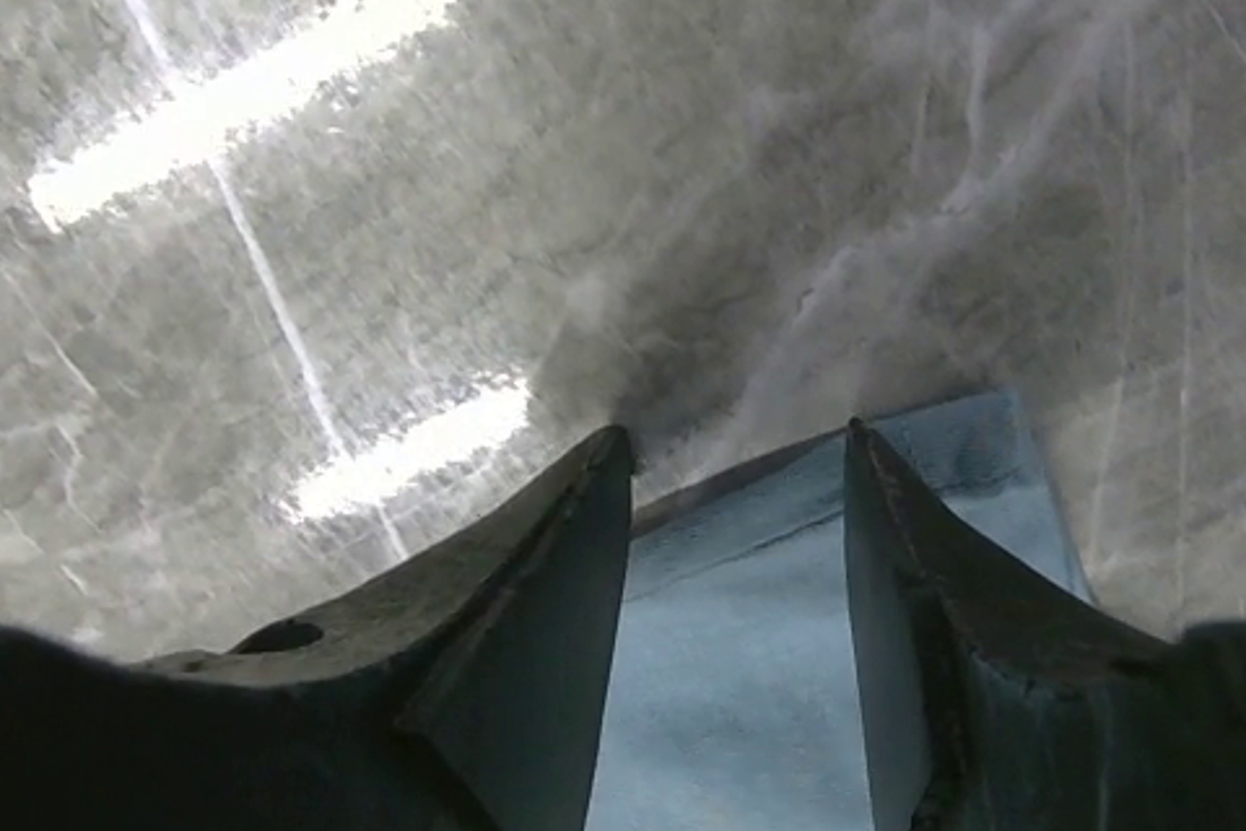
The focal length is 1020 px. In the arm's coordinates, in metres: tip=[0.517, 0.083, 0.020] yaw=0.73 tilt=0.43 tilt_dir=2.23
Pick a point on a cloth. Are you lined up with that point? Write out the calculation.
Cloth: at (730, 811)
Where the gripper would land: (734, 444)
Gap right in the picture ≈ -0.001 m
Gap up in the picture ≈ -0.079 m
Picture right, in the arm's axes = (cos(yaw), sin(yaw)) = (cos(0.73), sin(0.73)) = (0.745, 0.667)
Picture up, in the arm's axes = (-sin(yaw), cos(yaw)) = (-0.667, 0.745)
Move = gap right · picture right + gap up · picture up = -0.001 · (0.745, 0.667) + (-0.079) · (-0.667, 0.745) = (0.052, -0.060) m
Goal = tip + move = (0.517, 0.083) + (0.052, -0.060) = (0.569, 0.023) m
Distance to move = √(0.052² + (-0.060)²) = 0.079 m
Lined up (within 0.02 m)? 0.079 ≥ 0.02, so no
